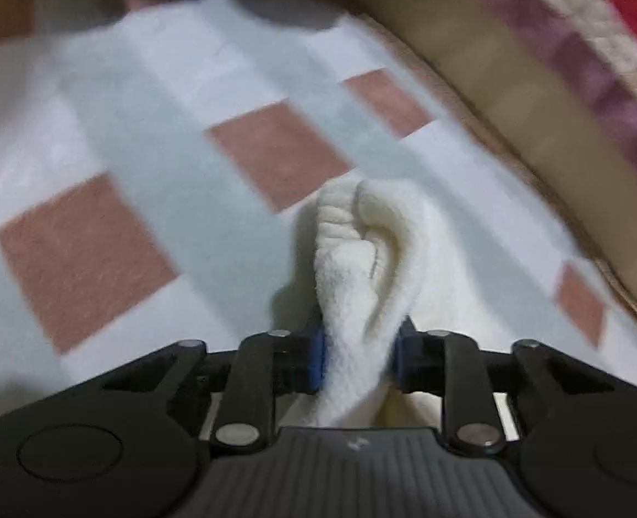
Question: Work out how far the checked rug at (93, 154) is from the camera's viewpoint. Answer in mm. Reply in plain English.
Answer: Approximately 197mm.

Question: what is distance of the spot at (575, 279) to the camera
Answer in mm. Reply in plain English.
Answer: The depth is 322mm.

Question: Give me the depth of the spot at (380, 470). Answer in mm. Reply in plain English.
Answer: I'd estimate 56mm.

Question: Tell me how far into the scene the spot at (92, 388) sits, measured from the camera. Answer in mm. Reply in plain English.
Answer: About 73mm.

